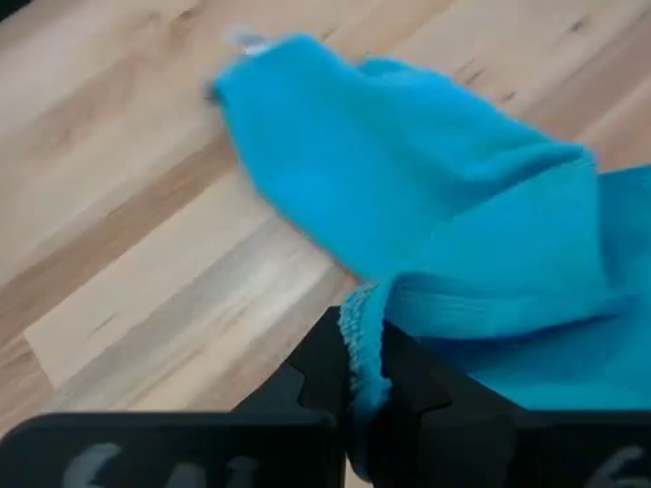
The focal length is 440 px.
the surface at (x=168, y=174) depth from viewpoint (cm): 29.1
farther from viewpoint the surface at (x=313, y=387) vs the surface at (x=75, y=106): surface at (x=75, y=106)
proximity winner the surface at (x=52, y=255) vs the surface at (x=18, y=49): surface at (x=52, y=255)
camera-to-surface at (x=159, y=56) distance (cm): 31.9
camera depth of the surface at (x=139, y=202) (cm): 28.6
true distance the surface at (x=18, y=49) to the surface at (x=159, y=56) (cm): 11.4
